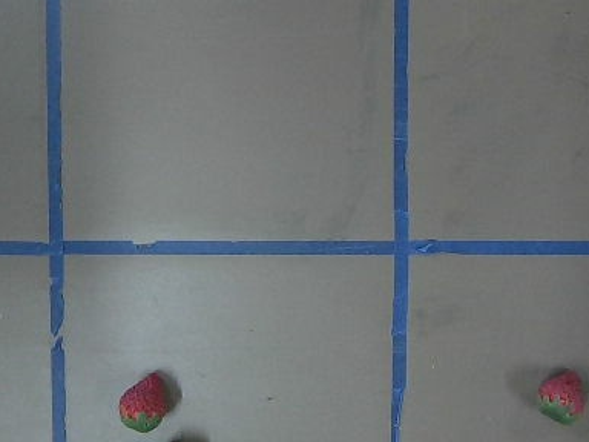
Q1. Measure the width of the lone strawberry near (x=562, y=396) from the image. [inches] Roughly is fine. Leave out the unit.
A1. 1

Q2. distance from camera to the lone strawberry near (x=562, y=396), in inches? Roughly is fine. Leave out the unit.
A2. 19

